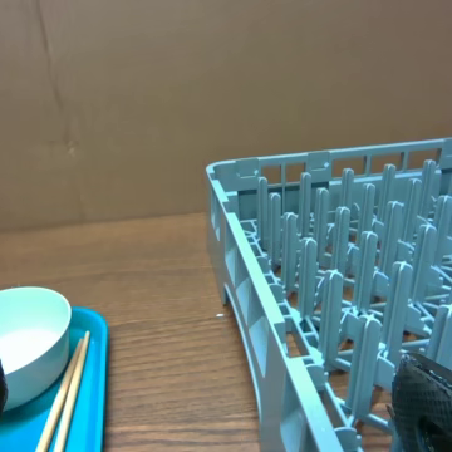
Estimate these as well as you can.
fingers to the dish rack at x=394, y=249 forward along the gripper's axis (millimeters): 277
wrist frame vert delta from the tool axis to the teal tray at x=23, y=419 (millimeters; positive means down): 192
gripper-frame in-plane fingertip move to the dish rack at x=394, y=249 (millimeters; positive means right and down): (189, 114)
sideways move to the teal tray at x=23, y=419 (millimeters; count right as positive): -133
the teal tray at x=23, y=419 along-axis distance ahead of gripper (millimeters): 145
